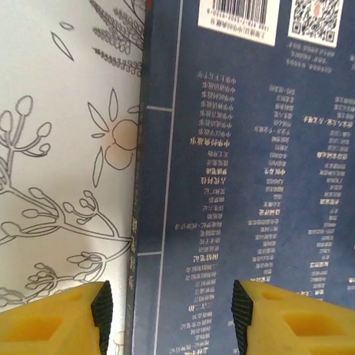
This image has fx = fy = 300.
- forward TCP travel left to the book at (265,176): 38 millimeters.
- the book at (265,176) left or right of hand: Right.
